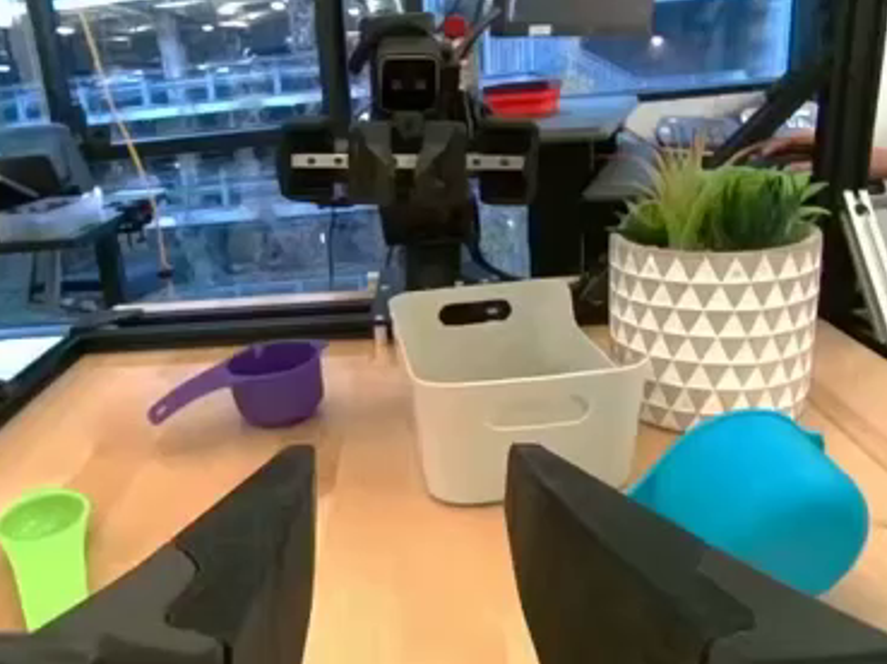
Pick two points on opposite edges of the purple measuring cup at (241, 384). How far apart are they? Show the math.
Real size ≈ 10.3 cm
Edges: (183, 384), (320, 384)
Apparent size = 320 − 183 = 137 px
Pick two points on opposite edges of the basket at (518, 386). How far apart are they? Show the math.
Real size ≈ 13.0 cm
Edges: (414, 402), (648, 374)
Apparent size = √((648 − 414)² + (402 − 374)²) = 236 px
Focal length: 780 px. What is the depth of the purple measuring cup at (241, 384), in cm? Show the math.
Distance from the camera = focal length × real size / apparent size = 780 × 10.3 / 137 = 58.6 cm
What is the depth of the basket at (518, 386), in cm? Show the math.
Distance from the camera = focal length × real size / apparent size = 780 × 13.0 / 236 = 43.0 cm
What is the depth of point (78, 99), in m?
3.350
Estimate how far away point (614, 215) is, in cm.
106.3
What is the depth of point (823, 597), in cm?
35.7
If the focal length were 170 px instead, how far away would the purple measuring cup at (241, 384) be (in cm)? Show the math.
Distance from the camera = focal length × real size / apparent size = 170 × 10.3 / 137 = 12.8 cm
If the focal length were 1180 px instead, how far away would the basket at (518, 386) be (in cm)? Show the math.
Distance from the camera = focal length × real size / apparent size = 1180 × 13.0 / 236 = 65.0 cm
